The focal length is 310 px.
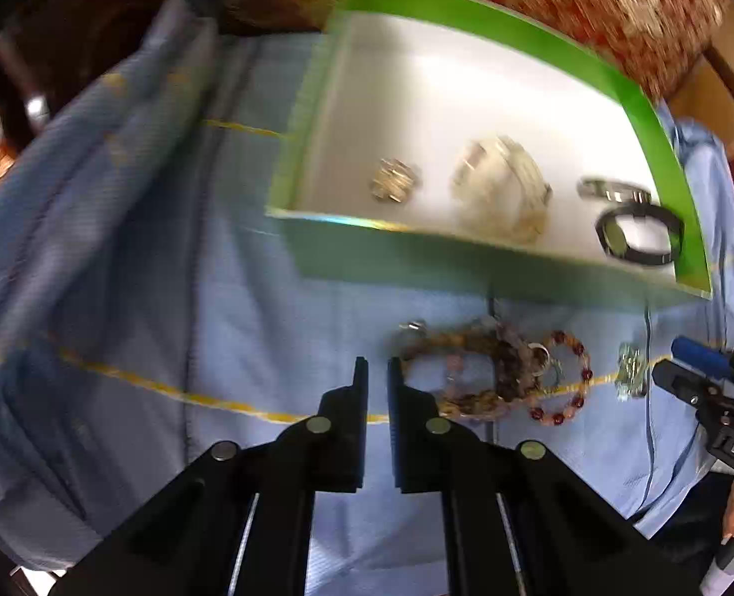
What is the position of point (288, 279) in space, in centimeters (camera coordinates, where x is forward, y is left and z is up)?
(14.9, 3.9, 0.9)

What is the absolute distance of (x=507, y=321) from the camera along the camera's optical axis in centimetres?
16.0

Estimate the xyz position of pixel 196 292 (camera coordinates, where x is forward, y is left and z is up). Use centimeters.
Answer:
(13.7, 8.5, 0.2)

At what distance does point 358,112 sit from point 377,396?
6.69 inches

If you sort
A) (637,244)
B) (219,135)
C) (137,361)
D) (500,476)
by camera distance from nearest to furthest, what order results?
(500,476) → (137,361) → (219,135) → (637,244)

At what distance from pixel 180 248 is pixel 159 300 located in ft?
0.10

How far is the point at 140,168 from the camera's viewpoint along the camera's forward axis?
99 millimetres

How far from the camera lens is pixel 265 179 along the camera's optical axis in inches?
6.01

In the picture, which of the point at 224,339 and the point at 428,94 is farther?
the point at 428,94

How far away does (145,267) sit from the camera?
0.440ft

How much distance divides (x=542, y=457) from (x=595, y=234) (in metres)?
0.19

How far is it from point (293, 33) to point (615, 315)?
13.38 inches

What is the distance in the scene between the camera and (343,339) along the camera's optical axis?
0.15 m

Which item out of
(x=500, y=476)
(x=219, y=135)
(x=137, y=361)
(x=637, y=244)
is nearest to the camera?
(x=500, y=476)

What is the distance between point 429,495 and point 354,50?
0.30m

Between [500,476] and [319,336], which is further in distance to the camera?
[319,336]

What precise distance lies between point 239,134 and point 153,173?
0.06 meters

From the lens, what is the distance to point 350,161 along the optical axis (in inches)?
6.41

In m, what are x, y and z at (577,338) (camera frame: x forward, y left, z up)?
(0.163, -0.136, -0.027)

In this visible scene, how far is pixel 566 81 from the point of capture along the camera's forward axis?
0.571 ft

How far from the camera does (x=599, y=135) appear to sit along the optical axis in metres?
0.20

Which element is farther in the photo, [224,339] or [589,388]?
[589,388]

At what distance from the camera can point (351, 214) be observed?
6.13 inches
